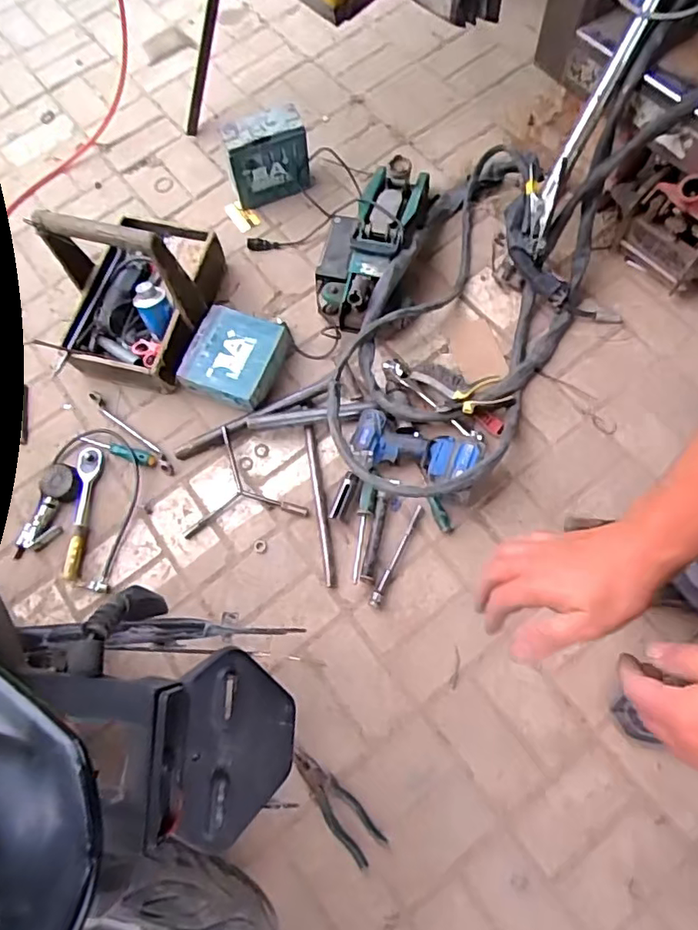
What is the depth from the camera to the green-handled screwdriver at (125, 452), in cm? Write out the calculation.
Edge pixels: (84, 438), (158, 463)
Real size across the view ~ 15.2 cm
Size in pixels = sqrt((158 - 84)**2 + (463 - 438)**2) = 78 px
Focal length ~ 560 px
Distance = focal length * real size / size in pixels = 560 * 15.2 / 78 = 109.1 cm
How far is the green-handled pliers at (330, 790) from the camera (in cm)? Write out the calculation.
Edge pixels: (294, 763), (368, 862)
Real size across the view ~ 19.2 cm
Size in pixels = sqrt((368 - 294)**2 + (862 - 763)**2) = 124 px
Distance = focal length * real size / size in pixels = 560 * 19.2 / 124 = 86.7 cm
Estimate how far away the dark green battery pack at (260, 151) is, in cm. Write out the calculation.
Edge pixels: (253, 113), (284, 198)
Real size across the view ~ 20.1 cm
Size in pixels = sqrt((284 - 253)**2 + (198 - 113)**2) = 90 px
Distance = focal length * real size / size in pixels = 560 * 20.1 / 90 = 125.1 cm
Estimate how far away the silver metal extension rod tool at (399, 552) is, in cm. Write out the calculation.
Edge pixels: (420, 504), (373, 607)
Real size across the view ~ 20.3 cm
Size in pixels = sqrt((420 - 373)**2 + (607 - 504)**2) = 113 px
Distance = focal length * real size / size in pixels = 560 * 20.3 / 113 = 100.6 cm
